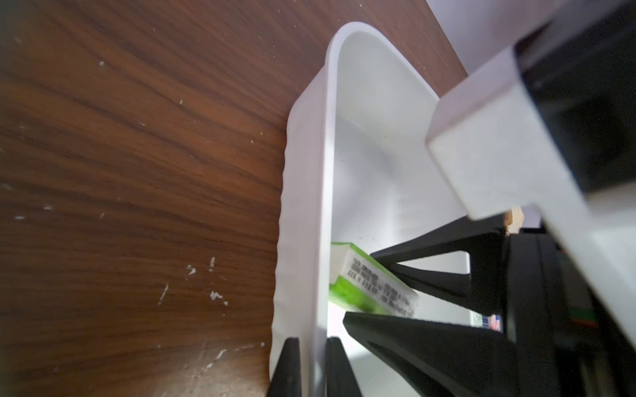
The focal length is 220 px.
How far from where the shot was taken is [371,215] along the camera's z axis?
0.706 feet

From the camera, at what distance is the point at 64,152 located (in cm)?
9.3

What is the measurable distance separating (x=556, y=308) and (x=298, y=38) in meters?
0.221

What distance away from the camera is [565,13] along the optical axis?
1.95 inches

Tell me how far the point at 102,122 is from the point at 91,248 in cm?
5.4

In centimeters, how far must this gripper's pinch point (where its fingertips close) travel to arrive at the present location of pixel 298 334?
1.6

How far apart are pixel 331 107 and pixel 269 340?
13.4 centimetres

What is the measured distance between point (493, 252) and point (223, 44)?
0.644 feet

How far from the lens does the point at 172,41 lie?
12.4 centimetres

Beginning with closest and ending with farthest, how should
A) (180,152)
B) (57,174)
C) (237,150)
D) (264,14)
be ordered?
(57,174) → (180,152) → (237,150) → (264,14)

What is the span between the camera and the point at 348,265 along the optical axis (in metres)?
0.120

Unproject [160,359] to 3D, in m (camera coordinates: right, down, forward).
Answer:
(-0.075, 0.065, 0.106)

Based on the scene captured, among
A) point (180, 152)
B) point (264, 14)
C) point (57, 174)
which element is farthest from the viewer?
point (264, 14)

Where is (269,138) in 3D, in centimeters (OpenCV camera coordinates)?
(-3.4, -5.0, 15.7)

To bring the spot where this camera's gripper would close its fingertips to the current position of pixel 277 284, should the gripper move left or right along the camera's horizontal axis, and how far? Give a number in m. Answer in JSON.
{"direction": "left", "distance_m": 0.026}

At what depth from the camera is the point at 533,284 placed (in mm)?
86

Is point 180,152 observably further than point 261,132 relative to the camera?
No

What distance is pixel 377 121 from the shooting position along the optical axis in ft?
0.682

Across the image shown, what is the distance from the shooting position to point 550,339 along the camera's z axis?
7.0cm

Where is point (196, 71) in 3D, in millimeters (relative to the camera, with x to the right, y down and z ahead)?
(-71, -78, 131)

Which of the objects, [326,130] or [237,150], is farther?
[237,150]

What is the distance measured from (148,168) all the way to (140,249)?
0.037m

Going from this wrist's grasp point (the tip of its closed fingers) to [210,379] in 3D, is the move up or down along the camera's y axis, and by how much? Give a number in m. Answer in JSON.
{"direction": "down", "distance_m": 0.032}

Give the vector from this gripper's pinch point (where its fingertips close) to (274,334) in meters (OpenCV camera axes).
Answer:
(-0.028, 0.021, 0.045)

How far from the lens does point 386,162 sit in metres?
0.237

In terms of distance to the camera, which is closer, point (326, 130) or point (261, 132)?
point (326, 130)

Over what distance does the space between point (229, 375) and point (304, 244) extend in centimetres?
8.2
